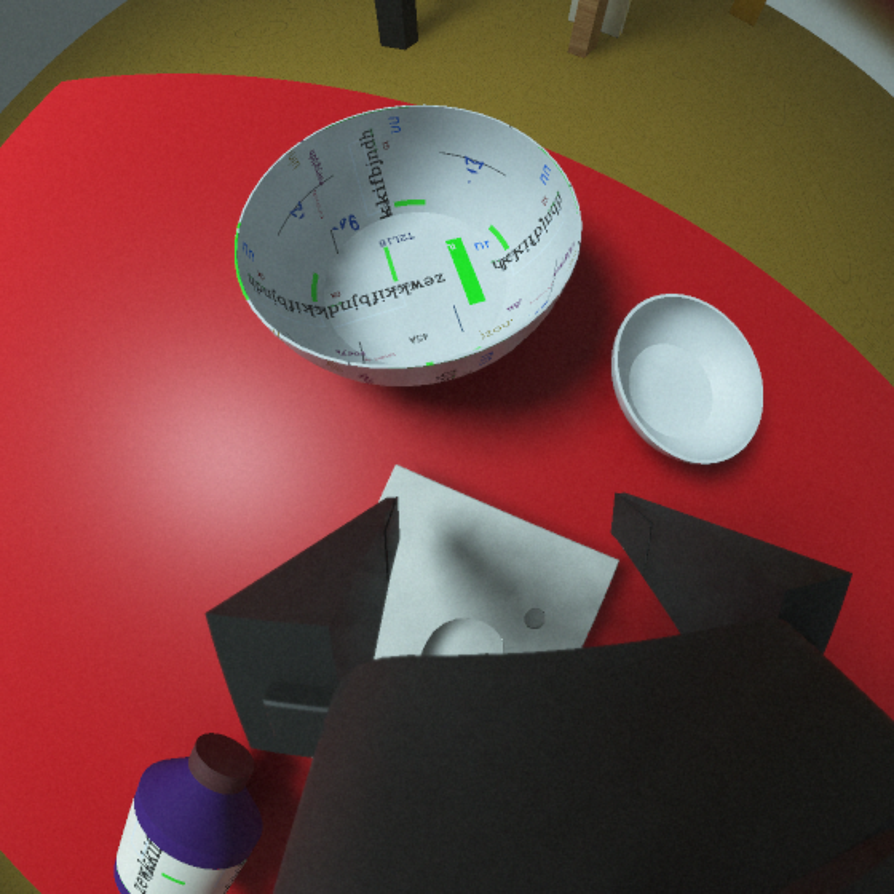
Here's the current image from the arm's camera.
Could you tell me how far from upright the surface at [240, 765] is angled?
About 0 deg
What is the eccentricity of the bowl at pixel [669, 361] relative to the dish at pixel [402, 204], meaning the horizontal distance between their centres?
About 0.147 meters
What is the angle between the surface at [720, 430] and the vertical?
About 43 deg
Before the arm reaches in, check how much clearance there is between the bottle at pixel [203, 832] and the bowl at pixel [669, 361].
About 0.235 meters
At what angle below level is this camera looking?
About 79 deg
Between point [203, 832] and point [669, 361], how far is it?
About 0.325 meters
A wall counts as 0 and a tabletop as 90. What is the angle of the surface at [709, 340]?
About 38 deg
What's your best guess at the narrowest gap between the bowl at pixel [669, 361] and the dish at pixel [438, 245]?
About 0.034 meters
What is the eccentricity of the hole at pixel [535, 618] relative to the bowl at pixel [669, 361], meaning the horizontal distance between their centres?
About 0.133 meters
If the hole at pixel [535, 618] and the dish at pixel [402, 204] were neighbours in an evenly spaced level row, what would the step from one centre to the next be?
About 0.175 meters
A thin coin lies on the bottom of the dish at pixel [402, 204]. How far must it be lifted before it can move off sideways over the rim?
About 0.062 meters
